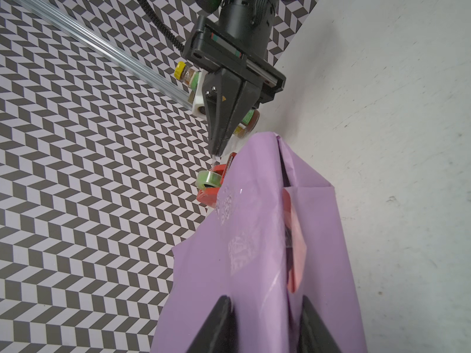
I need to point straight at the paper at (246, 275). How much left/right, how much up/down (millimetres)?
4 left, 14 up
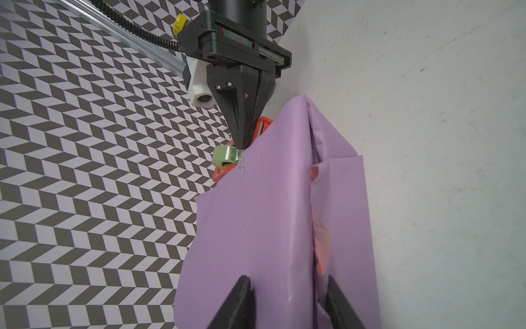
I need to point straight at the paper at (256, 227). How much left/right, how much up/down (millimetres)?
11 left, 8 up
